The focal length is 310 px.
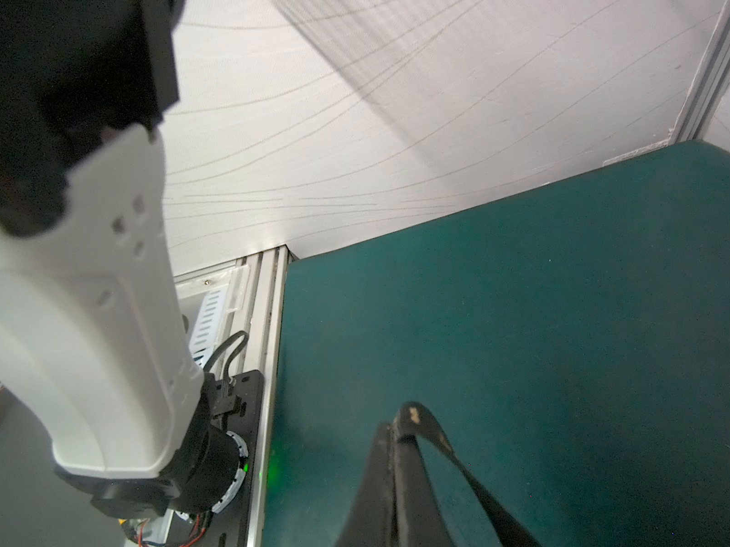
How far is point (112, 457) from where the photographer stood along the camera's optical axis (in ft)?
0.613

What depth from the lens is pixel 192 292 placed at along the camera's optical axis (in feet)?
1.742

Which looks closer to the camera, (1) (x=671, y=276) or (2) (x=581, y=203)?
(1) (x=671, y=276)

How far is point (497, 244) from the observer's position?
43.6 cm

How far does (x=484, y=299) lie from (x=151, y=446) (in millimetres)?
342

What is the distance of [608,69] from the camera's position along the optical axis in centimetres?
40.1

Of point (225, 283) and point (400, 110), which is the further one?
point (225, 283)

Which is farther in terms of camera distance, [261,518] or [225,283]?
[225,283]

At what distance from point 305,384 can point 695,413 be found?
1.238 feet

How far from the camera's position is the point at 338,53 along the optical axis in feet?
1.187

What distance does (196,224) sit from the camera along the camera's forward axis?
1.612ft

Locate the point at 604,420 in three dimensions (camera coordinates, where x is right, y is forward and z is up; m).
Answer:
(0.219, 0.266, -0.126)

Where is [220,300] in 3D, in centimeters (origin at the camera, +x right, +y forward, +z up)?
(-22.2, 49.8, -3.8)

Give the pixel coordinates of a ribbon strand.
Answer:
(443, 445)

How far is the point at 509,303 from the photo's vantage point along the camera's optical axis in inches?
14.52

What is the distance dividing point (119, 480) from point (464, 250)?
41.2 centimetres

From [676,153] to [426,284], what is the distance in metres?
0.485

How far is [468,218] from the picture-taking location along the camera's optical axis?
1.605 feet
